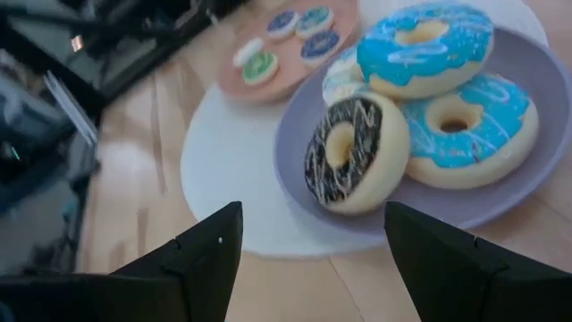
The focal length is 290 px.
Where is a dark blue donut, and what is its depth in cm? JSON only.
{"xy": [323, 41], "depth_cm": 31.7}
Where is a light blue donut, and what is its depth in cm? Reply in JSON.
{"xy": [391, 61], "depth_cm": 18.0}
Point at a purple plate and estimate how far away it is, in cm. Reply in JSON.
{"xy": [523, 61], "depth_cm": 19.1}
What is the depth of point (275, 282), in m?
0.207
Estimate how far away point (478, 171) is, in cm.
15.7
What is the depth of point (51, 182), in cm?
50.7
